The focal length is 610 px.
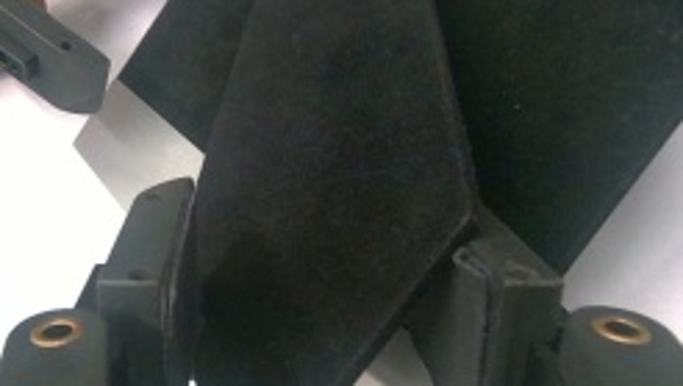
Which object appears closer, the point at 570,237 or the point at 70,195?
the point at 570,237

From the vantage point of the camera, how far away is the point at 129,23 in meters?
0.242

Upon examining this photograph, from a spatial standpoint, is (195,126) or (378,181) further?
(195,126)

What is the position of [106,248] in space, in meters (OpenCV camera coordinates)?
(-0.070, 0.017, 0.172)

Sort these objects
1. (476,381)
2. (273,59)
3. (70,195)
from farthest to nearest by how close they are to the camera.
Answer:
(70,195) > (273,59) > (476,381)

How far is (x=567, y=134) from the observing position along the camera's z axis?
95 millimetres

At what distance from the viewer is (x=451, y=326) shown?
0.081 metres

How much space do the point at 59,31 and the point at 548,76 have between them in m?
0.135

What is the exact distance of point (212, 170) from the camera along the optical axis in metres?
0.117

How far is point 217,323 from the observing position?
0.312 ft

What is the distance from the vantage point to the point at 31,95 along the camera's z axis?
0.765ft

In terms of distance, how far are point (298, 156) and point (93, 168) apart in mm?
114

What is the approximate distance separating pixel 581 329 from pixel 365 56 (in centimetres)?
5.2

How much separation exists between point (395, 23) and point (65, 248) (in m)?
0.130

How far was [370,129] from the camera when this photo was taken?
9.3cm

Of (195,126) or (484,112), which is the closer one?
(484,112)

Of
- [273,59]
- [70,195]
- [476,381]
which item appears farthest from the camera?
[70,195]

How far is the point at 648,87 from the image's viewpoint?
9.0 centimetres

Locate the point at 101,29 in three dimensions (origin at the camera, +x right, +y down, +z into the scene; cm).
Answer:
(-10.3, -7.1, 24.7)

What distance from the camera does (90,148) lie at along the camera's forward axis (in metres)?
0.191

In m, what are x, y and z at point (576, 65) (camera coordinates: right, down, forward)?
(0.034, -0.019, 0.096)

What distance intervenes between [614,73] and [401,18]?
0.032 m
